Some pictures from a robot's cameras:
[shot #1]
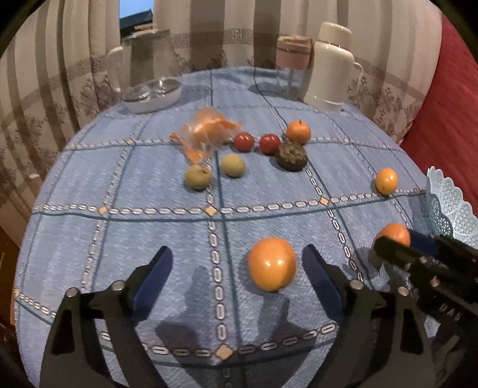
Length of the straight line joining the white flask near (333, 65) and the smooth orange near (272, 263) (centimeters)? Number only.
45.5
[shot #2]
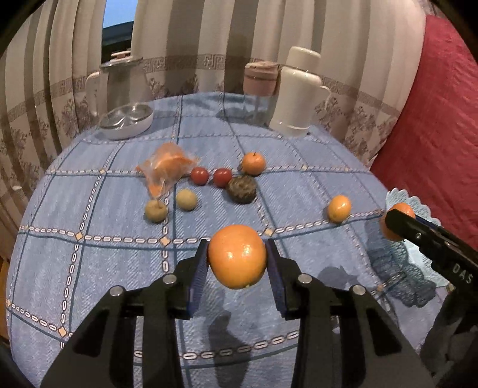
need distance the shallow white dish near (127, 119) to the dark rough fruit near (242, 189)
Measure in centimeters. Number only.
35.3
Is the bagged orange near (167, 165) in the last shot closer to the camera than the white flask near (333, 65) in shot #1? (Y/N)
Y.
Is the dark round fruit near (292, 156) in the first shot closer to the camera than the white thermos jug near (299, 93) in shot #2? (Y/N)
Y.
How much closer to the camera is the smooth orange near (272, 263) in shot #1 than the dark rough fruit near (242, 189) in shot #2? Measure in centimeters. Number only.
13.6
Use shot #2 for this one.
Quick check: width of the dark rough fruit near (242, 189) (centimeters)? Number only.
4.3
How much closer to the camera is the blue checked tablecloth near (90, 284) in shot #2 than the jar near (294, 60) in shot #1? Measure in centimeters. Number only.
19.0
